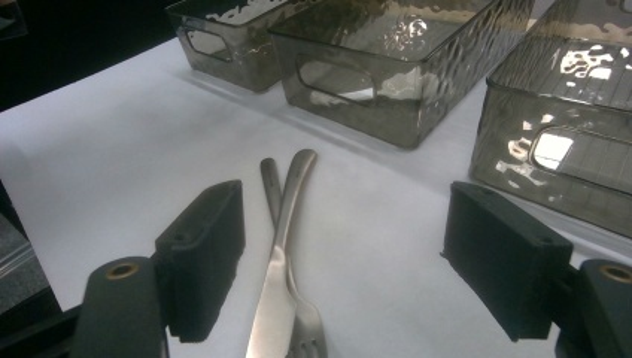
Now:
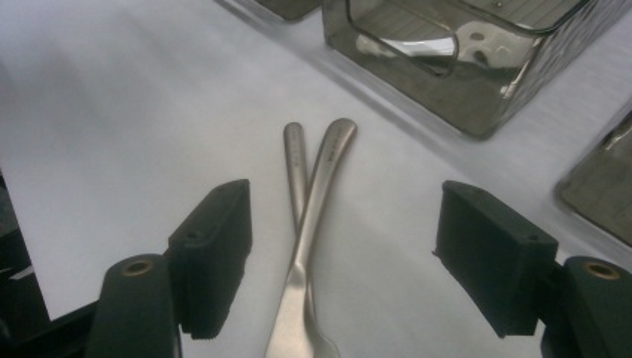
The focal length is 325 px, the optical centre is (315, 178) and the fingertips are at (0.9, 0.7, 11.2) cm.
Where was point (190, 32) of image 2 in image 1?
[180, 109]
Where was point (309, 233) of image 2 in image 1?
[285, 225]
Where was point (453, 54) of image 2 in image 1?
[375, 90]
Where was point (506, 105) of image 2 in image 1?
[420, 119]
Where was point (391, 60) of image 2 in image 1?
[337, 106]
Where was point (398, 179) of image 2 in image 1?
[353, 184]
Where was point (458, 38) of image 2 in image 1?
[373, 77]
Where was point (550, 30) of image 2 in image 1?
[425, 59]
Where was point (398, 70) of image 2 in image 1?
[344, 112]
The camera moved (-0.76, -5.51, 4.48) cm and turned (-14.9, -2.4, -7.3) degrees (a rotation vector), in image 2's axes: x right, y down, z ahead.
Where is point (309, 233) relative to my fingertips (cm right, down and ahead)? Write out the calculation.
In image 1: (285, 225)
Lens distortion: small
Corrected for the turn = (285, 225) rotated by (14.9, 2.4, 7.3) degrees = (298, 137)
Shift in y = 137 − 233 = -96 px
Pixels from centre = 137 − 178 = -41 px
Depth = (focal length × move down − pixels from centre × move ahead) / shift = (325 × (-5.51) − (-41) × 4.48) / (-96) = (-1790.75 − (-183.68)) / (-96) = -1607.07 / (-96) = 16.7 cm
Right of the camera = (x − centre x) × depth / focal length = (309 − 315) × 16.7 / 325 = -0.3 cm
Down from the camera = (y − centre y) × depth / focal length = (233 − 178) × 16.7 / 325 = 2.8 cm
Offset = (right, down, depth) − fingertips = (-0.3, 2.8, 16.7) − (0.9, 0.7, 11.2) = (-1.2, 2.1, 5.5) cm
If I closed now, would that point be between the fingertips? no
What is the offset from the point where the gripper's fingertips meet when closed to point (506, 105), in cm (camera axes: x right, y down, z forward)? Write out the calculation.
In image 1: (420, 119)
Lens distortion: small
Corrected for the turn = (420, 119) rotated by (14.9, 2.4, 7.3) degrees = (458, 40)
Shift in y = 40 − 105 = -65 px
Pixels from centre = 40 − 178 = -138 px
Depth = (focal length × move down − pixels from centre × move ahead) / shift = (325 × (-5.51) − (-138) × 4.48) / (-65) = (-1790.75 − (-618.24)) / (-65) = -1172.51 / (-65) = 18.0 cm
Right of the camera = (x − centre x) × depth / focal length = (506 − 315) × 18.0 / 325 = 10.6 cm
Down from the camera = (y − centre y) × depth / focal length = (105 − 178) × 18.0 / 325 = -4.0 cm
Offset = (right, down, depth) − fingertips = (10.6, -4.0, 18.0) − (0.9, 0.7, 11.2) = (9.7, -4.7, 6.8) cm
If I closed now, would that point be between the fingertips? no
